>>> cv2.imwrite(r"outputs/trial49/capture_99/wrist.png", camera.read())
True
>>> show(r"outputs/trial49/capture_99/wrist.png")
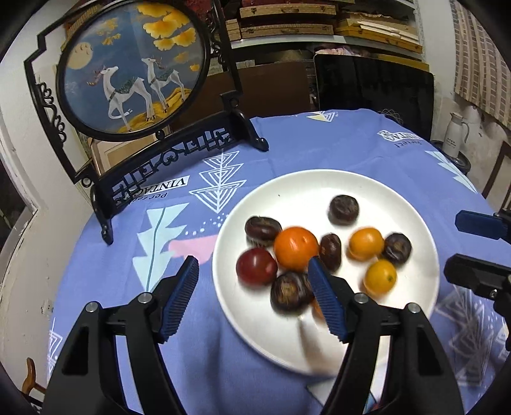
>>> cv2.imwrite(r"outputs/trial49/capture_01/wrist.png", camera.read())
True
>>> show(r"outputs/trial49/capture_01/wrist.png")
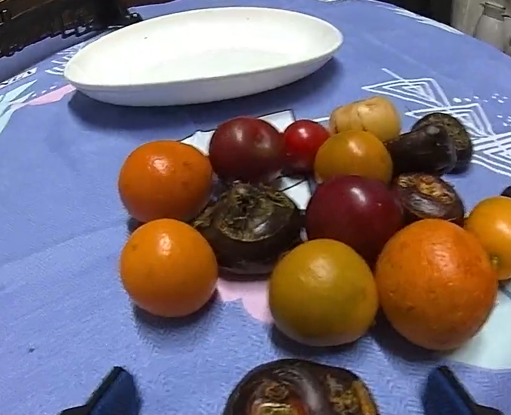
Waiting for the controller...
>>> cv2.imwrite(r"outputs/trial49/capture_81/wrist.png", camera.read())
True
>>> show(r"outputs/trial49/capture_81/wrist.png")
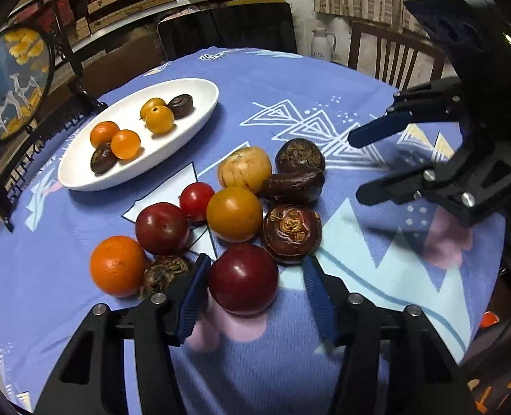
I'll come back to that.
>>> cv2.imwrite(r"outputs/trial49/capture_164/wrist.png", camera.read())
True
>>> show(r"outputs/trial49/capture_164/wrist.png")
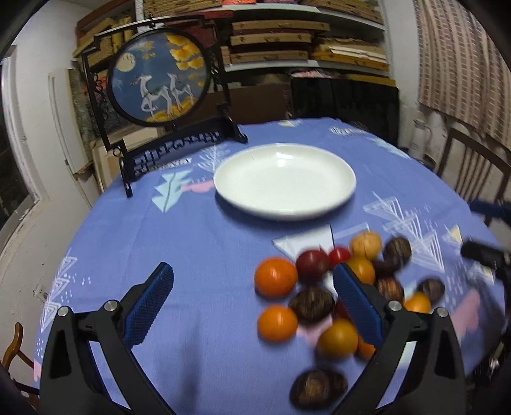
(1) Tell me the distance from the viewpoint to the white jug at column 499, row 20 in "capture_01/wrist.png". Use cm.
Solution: 106.8
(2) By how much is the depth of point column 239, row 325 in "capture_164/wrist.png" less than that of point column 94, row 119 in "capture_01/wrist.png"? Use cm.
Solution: 10.3
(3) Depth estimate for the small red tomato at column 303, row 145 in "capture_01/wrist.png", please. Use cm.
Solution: 18.9
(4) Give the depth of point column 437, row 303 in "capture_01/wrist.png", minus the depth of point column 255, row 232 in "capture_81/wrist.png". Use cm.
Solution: -3.4
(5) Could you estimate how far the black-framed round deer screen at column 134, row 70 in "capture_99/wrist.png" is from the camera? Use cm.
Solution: 23.6
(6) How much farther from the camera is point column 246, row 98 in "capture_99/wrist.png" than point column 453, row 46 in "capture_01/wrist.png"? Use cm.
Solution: 58.7
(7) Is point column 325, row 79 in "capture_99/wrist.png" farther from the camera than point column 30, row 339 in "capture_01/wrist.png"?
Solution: yep
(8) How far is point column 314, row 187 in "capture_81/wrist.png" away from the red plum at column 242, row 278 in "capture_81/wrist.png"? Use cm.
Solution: 7.3
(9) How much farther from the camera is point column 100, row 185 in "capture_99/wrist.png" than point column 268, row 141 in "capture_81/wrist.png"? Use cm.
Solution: 8.9
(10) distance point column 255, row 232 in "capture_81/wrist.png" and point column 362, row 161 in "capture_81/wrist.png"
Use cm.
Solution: 12.8
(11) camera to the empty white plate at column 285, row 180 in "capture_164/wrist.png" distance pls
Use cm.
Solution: 37.1
